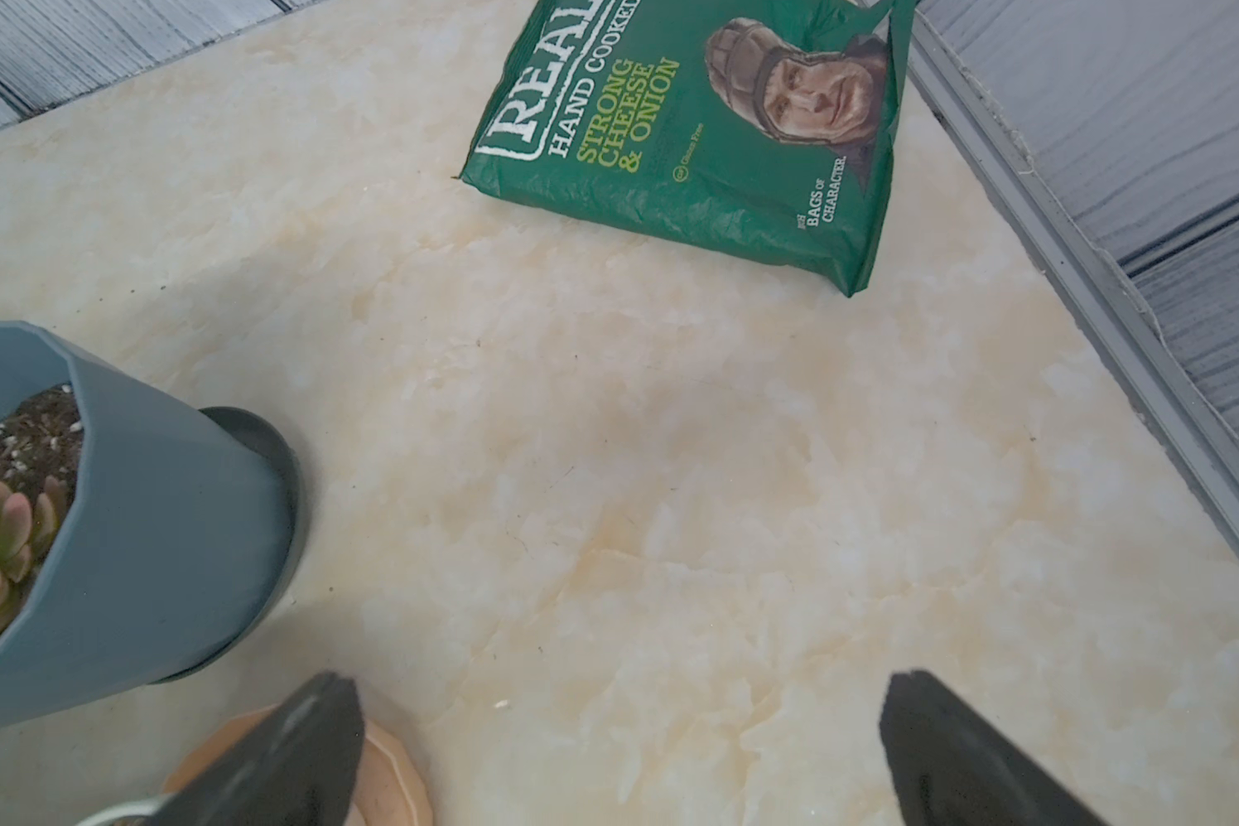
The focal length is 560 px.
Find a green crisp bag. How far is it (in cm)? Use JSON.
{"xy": [685, 115], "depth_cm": 31.6}
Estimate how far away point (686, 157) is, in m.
0.30
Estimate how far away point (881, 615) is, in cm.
23.9
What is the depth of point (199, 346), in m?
0.34
